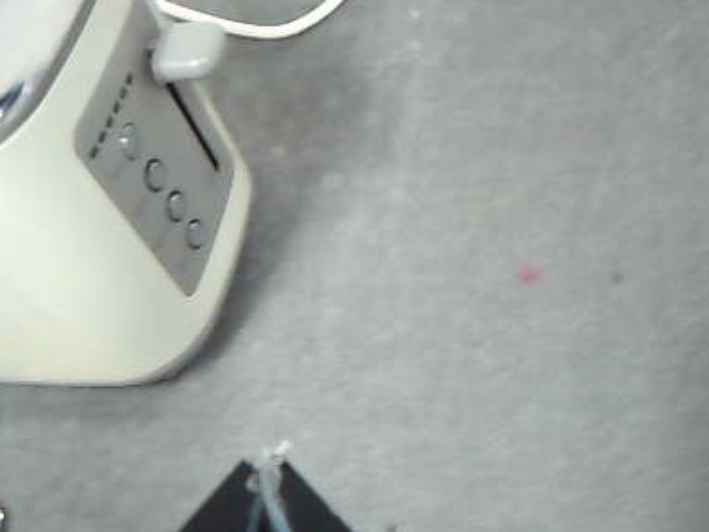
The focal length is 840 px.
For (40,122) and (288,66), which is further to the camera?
(288,66)

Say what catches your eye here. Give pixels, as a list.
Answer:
- white cord [299,27]

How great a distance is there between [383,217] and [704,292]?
0.500 ft

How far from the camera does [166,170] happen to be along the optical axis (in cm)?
35.5

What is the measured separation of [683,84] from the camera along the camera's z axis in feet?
1.430

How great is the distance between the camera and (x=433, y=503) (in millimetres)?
348

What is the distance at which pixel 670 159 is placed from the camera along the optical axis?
0.414 metres

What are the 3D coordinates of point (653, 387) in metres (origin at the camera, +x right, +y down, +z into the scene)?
(0.121, 0.050, 0.354)

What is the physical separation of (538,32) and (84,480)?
1.112ft

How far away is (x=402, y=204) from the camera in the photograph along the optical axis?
1.447 feet

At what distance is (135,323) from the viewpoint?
1.173 feet

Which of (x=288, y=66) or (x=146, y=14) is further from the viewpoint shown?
(x=288, y=66)

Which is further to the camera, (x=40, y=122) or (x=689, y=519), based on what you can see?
(x=689, y=519)

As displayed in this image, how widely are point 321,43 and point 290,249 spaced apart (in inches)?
6.06

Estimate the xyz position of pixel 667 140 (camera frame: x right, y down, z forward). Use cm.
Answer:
(14.7, -5.9, 42.0)

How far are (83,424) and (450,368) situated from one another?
7.36 inches

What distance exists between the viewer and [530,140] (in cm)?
44.2

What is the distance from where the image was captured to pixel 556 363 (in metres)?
0.370
